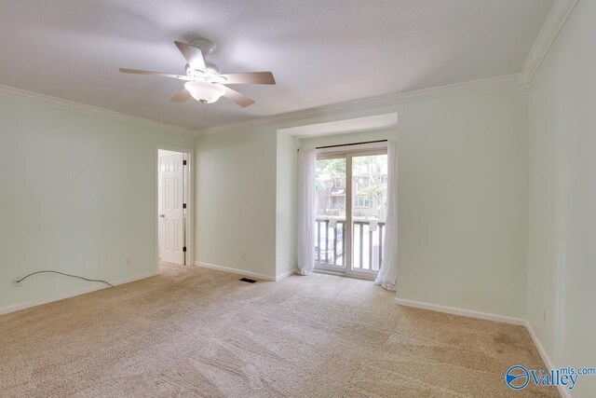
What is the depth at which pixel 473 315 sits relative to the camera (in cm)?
290

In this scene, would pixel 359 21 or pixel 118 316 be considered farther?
pixel 118 316

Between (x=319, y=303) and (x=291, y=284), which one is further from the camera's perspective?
(x=291, y=284)

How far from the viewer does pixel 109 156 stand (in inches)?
152

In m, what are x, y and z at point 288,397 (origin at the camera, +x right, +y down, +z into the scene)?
(-0.06, 1.28, 1.78)

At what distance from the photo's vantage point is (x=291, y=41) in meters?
2.07

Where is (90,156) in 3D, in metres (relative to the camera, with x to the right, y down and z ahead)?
(-2.75, -0.57, 3.67)

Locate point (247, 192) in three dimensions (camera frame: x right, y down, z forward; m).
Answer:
(-0.81, -0.10, 4.43)

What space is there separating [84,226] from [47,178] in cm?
71

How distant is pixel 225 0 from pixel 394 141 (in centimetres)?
286

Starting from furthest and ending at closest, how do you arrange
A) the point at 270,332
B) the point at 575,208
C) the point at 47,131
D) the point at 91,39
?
the point at 47,131, the point at 270,332, the point at 91,39, the point at 575,208

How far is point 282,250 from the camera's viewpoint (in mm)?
4348

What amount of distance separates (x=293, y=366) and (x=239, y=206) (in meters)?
2.82

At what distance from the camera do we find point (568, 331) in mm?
1725

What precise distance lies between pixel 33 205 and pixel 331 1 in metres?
3.79

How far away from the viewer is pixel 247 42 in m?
2.08

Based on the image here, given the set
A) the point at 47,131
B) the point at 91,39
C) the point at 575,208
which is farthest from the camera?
the point at 47,131

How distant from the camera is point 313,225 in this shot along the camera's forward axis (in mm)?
4539

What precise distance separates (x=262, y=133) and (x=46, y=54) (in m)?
2.54

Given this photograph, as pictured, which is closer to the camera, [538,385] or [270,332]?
[538,385]

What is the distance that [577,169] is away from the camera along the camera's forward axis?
163 cm

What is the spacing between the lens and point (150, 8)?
170 cm

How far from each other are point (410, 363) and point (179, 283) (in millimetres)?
3204
